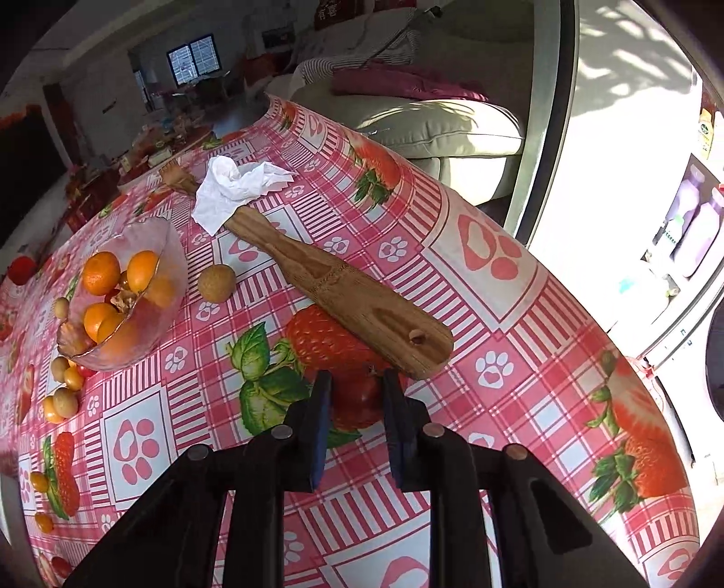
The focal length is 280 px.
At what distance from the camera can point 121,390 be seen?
0.454 feet

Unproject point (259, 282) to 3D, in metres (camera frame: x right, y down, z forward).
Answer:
(-0.063, -0.018, 0.177)

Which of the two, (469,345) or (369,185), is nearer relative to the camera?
(469,345)

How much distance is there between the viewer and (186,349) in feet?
0.501

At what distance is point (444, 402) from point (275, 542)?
97 millimetres

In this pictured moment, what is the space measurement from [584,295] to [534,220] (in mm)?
233

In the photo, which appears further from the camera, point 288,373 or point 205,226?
point 205,226

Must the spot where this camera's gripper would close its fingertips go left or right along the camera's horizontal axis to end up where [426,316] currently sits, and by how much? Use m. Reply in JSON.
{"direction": "right", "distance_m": 0.035}

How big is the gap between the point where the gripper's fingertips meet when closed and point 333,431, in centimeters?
2.5

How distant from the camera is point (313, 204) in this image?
21.8cm

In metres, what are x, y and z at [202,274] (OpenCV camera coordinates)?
(-0.097, -0.022, 0.157)

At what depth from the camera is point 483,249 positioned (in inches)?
5.07

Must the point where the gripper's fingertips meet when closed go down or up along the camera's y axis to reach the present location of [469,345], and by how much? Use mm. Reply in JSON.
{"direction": "up", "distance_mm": 19}

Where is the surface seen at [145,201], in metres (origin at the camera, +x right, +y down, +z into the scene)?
(-0.324, -0.168, 0.316)

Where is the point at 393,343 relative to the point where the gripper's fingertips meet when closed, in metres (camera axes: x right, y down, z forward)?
(0.017, -0.021, 0.001)

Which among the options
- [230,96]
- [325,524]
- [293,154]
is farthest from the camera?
[230,96]

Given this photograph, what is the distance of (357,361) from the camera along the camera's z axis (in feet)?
0.448

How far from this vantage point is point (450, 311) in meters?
0.140

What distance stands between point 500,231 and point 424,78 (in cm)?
90.0

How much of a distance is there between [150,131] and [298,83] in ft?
3.565

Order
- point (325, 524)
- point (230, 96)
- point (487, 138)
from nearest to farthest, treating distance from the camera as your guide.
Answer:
point (325, 524) → point (487, 138) → point (230, 96)

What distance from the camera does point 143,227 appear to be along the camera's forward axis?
0.565ft

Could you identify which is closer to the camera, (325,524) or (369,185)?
(325,524)

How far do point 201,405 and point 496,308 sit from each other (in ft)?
0.537

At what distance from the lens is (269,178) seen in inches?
7.98

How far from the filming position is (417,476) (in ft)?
0.215

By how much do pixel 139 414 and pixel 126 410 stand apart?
0.051ft
